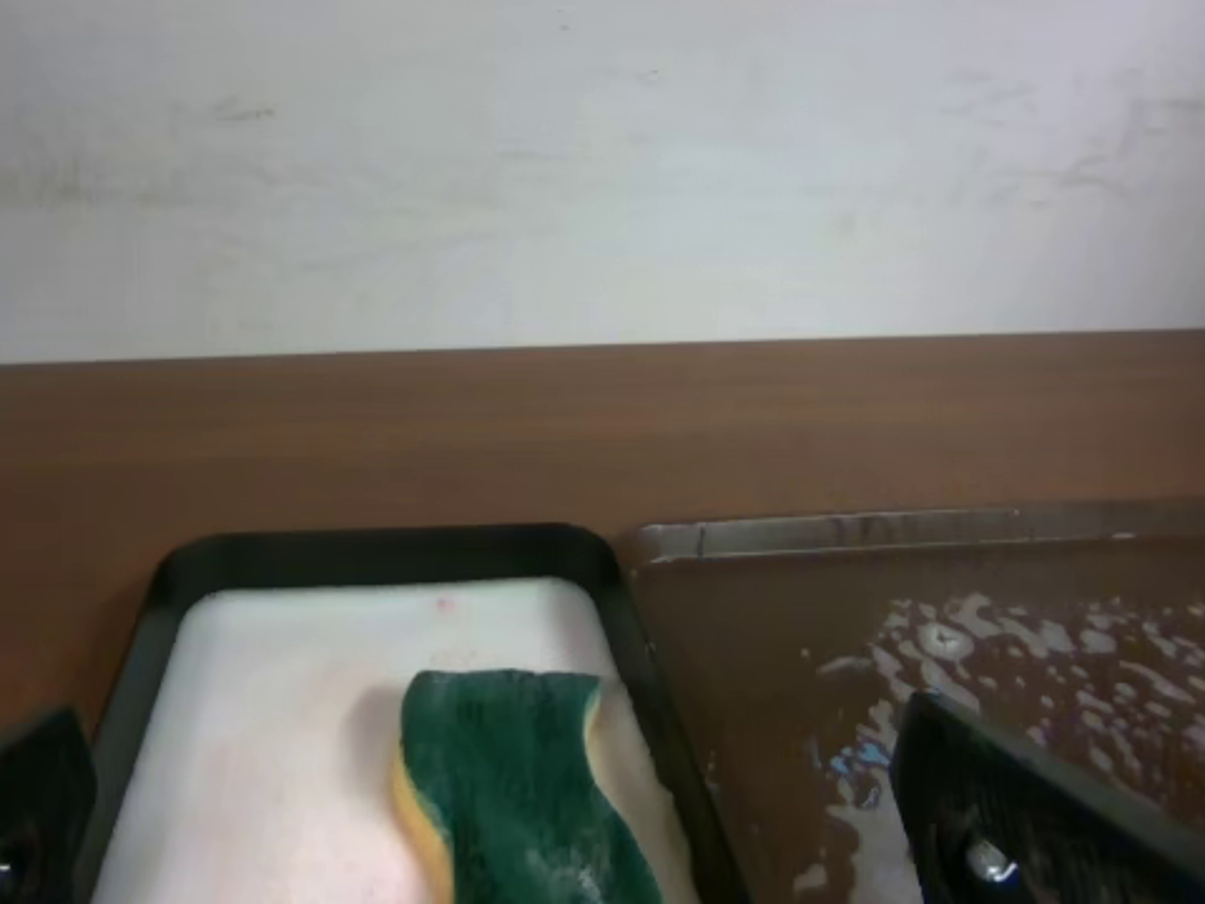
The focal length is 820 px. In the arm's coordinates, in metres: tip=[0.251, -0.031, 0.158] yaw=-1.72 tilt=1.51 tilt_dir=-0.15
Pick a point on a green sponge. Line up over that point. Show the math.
Green sponge: at (523, 839)
Spot straight below the gripper: below the picture
Offset right in the picture: about 0.015 m
Offset up in the picture: about 0.084 m
Picture right, in the arm's axes = (cos(yaw), sin(yaw)) = (cos(-1.72), sin(-1.72)) = (-0.149, -0.989)
Picture up, in the arm's axes = (-sin(yaw), cos(yaw)) = (0.989, -0.149)
Move = offset right * picture right + offset up * picture up = 0.015 * (-0.149, -0.989) + 0.084 * (0.989, -0.149) = (0.081, -0.027) m
Target = tip + move = (0.251, -0.031) + (0.081, -0.027) = (0.332, -0.058) m
Length of the move = sqrt(0.081^2 + (-0.027)^2) = 0.085 m
Lined up before the move (within 0.02 m)? 0.085 >= 0.02, so no
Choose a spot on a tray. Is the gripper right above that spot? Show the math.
Tray: at (1095, 618)
Spot straight below the gripper: below the picture
Offset right in the picture: about 0.289 m
Offset up in the picture: about 0.226 m
Picture right, in the arm's axes = (cos(yaw), sin(yaw)) = (cos(-1.72), sin(-1.72)) = (-0.149, -0.989)
Picture up, in the arm's axes = (-sin(yaw), cos(yaw)) = (0.989, -0.149)
Move = offset right * picture right + offset up * picture up = 0.289 * (-0.149, -0.989) + 0.226 * (0.989, -0.149) = (0.180, -0.319) m
Target = tip + move = (0.251, -0.031) + (0.180, -0.319) = (0.431, -0.350) m
Length of the move = sqrt(0.180^2 + (-0.319)^2) = 0.366 m
Lined up (within 0.02 m)? 0.366 >= 0.02, so no
